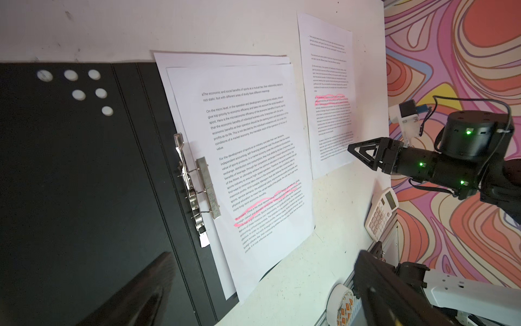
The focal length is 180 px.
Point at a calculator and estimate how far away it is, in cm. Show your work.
Location: (384, 203)
Edge pixels: (367, 232), (392, 189)
Apparent size = sqrt((392 - 367)**2 + (232 - 189)**2) = 50 px
True size ~ 15.0 cm
Distance = focal length * true size / apparent size = 180 * 15.0 / 50 = 54.0 cm
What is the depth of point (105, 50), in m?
0.166
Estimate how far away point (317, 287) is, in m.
0.403
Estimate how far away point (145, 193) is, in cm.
18.9
